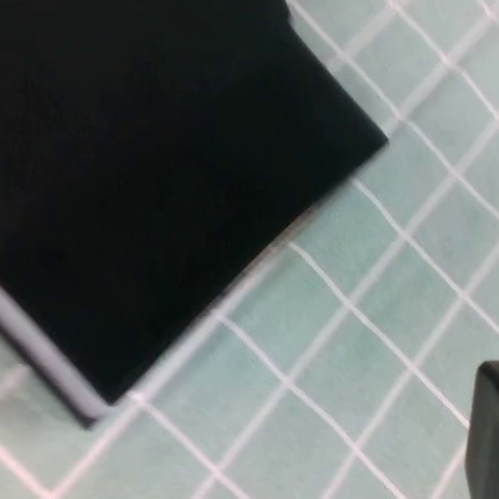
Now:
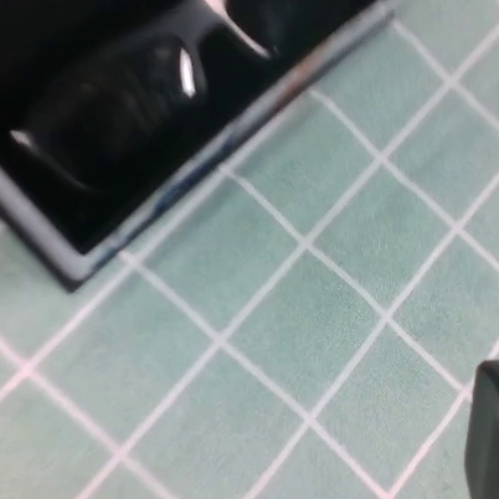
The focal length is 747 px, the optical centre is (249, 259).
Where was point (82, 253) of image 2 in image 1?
[109, 403]
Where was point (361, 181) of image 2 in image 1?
[333, 325]
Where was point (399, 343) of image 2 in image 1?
[367, 474]
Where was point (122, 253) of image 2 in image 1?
[132, 393]
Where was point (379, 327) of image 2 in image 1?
[350, 459]
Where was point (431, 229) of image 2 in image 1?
[391, 368]
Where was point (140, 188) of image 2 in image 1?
[160, 344]
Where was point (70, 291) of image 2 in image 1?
[86, 427]
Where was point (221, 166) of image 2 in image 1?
[215, 312]
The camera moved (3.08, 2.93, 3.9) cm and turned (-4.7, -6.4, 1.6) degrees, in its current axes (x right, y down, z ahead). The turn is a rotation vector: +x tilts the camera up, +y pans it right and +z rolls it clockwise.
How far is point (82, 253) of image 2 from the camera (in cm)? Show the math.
Match in image 1: (109, 403)
Lens distortion: small
With the camera's turn undone = (109, 403) rotated by (4.7, 6.4, -1.6) degrees = (198, 341)
Shift in x = 198 - 82 = 116 px
Pixels from centre = 198 - 249 = -51 px
Depth = (focal length · move right - pixels from centre · move ahead) / shift = (747 · 3.08 - (-51) · 3.9) / 116 = (2300.76 - (-198.9)) / 116 = 2499.66 / 116 = 21.5 cm
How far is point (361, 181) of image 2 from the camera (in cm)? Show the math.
Match in image 1: (333, 325)
Lens distortion: small
With the camera's turn undone = (333, 325) rotated by (4.7, 6.4, -1.6) degrees = (419, 261)
Shift in y = 261 - 181 = 80 px
Pixels from centre = 261 - 259 = 2 px
Depth = (focal length · move down - pixels from centre · move ahead) / shift = (747 · 2.93 - 2 · 3.9) / 80 = (2188.71 - 7.8) / 80 = 2180.91 / 80 = 27.3 cm
